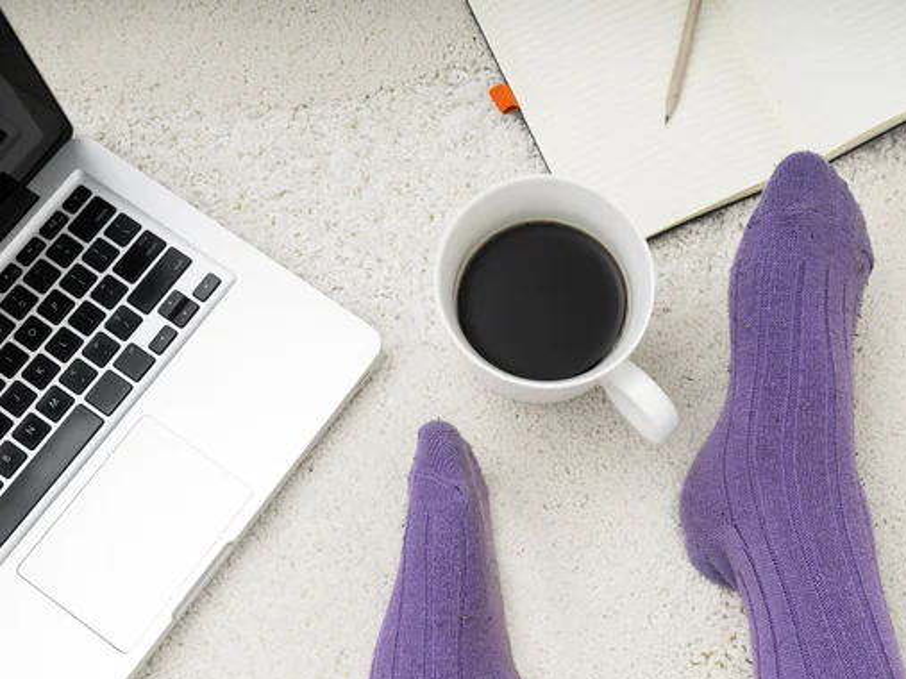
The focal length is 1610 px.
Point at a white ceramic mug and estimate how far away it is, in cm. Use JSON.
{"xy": [629, 261], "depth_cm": 69.2}
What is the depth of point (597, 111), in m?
0.764
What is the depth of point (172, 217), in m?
0.728
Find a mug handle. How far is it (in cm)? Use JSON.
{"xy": [642, 402], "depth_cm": 67.7}
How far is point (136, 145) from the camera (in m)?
0.767
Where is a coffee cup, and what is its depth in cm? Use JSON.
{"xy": [553, 297], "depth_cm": 70.7}
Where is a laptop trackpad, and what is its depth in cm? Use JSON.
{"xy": [136, 535], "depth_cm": 70.8}
